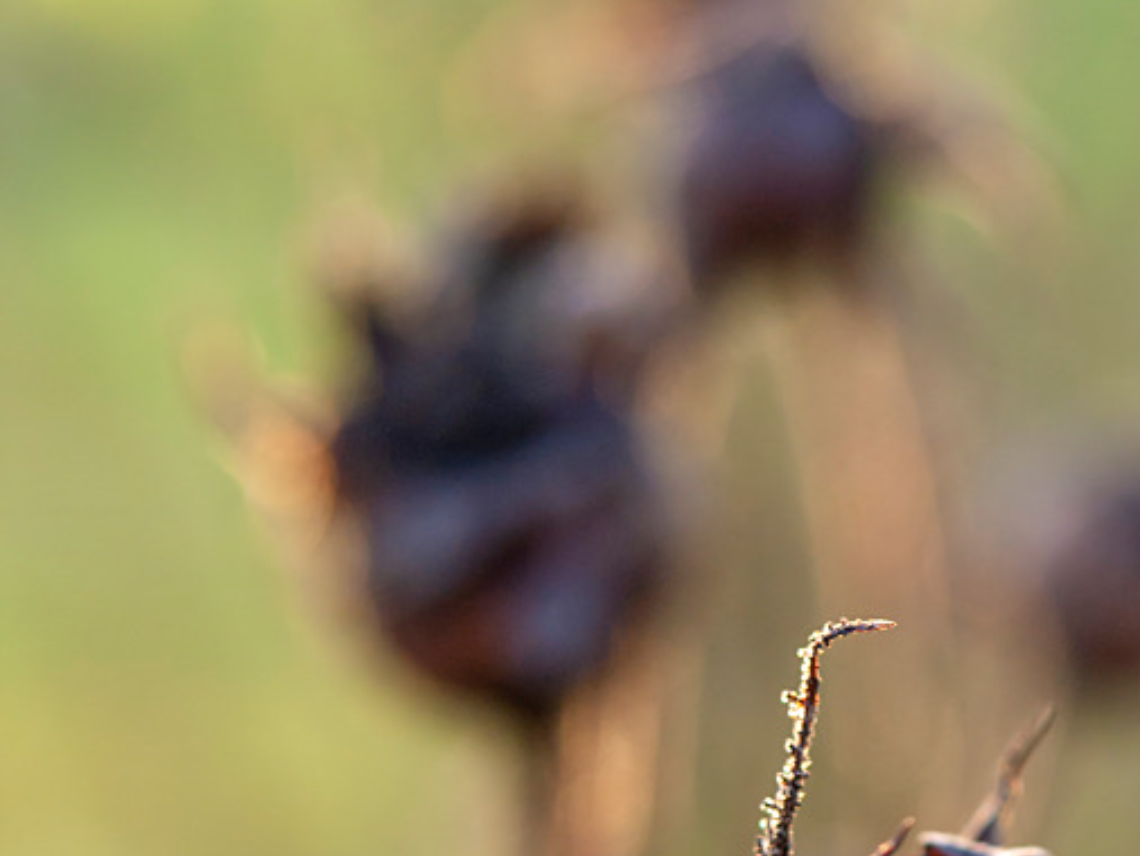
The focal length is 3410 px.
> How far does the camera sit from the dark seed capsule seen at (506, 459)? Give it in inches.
The depth is 6.6 inches.
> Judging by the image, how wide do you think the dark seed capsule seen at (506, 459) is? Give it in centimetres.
Just about 1.6 centimetres.
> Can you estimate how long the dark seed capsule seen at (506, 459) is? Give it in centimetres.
I make the dark seed capsule seen at (506, 459) about 2.5 centimetres.
